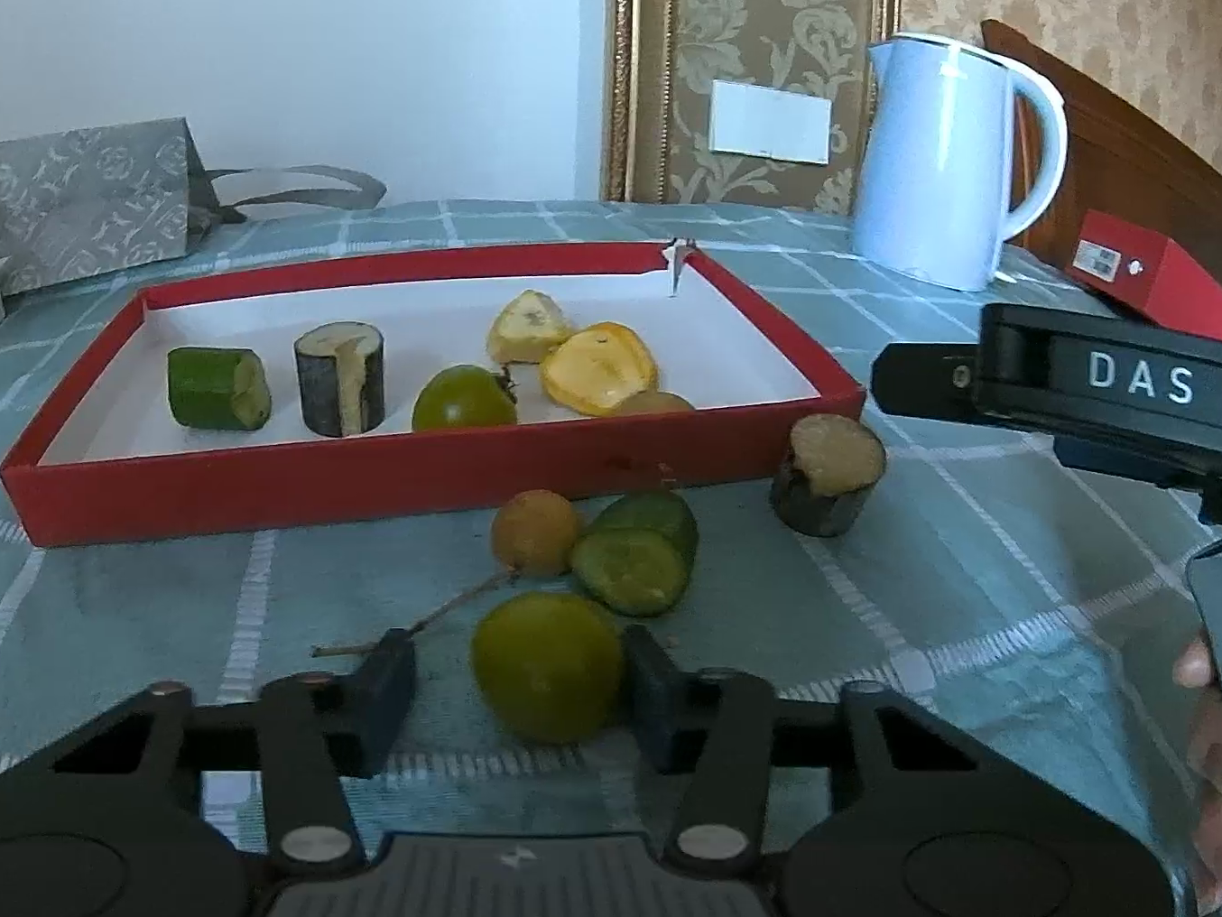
To centre the red tray at column 98, row 467 in a zoomed-in view, which direction should the image itself be dragged, left or right? -> right
Dragging the red tray at column 98, row 467 to the right in the image: toward the centre or away from the centre? -> toward the centre
